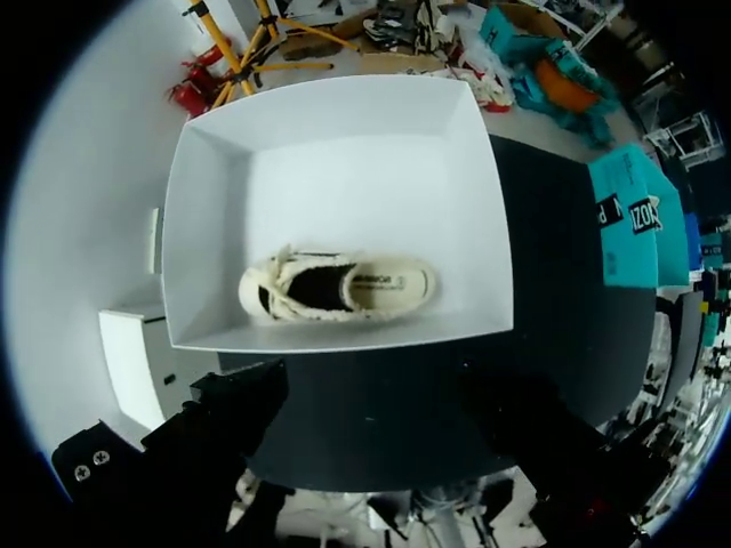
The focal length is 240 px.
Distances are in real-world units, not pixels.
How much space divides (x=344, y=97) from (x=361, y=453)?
547mm

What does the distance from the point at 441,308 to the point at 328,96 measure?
33.0cm

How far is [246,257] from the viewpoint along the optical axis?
0.340m

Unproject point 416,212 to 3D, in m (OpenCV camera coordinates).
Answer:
(0.064, -0.100, 0.342)

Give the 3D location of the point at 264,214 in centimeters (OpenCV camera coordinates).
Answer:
(-16.8, -10.4, 33.9)

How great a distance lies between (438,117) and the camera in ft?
0.935

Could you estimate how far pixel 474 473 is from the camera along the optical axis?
35.0 cm

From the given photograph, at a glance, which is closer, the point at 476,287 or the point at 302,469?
the point at 476,287

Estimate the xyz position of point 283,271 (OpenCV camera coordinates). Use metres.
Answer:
(-0.101, -0.011, 0.263)

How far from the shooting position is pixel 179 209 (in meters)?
0.223

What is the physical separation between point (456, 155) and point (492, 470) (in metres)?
0.608

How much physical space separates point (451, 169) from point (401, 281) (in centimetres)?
18.9

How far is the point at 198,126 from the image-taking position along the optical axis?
0.213m

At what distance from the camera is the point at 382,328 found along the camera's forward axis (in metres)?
0.283

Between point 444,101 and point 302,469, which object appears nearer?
point 444,101

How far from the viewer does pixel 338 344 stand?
0.223 m

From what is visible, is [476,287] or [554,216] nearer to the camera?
[476,287]

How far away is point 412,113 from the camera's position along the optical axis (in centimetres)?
28.0

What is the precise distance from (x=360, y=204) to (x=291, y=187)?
0.367 feet

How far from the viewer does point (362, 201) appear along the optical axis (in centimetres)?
34.1

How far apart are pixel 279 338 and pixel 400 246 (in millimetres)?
205
